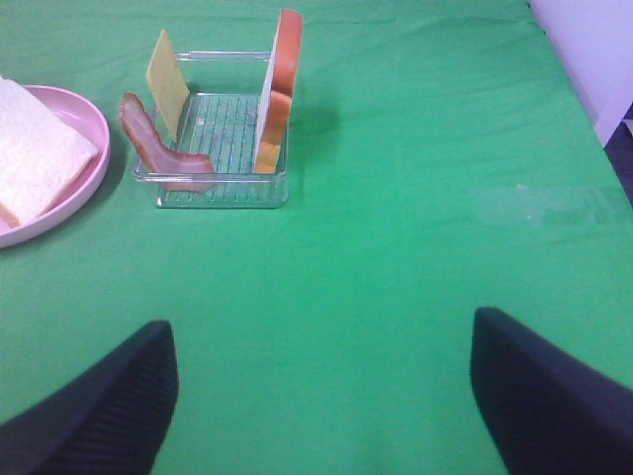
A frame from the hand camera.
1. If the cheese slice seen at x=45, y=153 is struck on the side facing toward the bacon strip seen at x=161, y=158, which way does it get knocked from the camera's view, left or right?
Left
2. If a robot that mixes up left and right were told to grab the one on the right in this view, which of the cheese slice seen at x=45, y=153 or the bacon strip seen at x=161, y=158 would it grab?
The cheese slice
